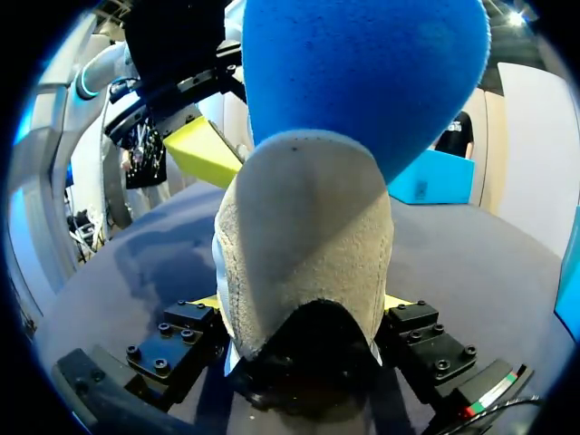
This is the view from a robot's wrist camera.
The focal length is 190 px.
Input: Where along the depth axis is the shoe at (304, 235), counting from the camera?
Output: 2.0 in
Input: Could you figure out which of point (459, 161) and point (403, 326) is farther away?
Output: Point (459, 161)
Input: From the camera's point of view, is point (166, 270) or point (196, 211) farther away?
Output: Point (196, 211)
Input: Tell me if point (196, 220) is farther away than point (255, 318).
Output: Yes
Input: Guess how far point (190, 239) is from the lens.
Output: 9.7 in
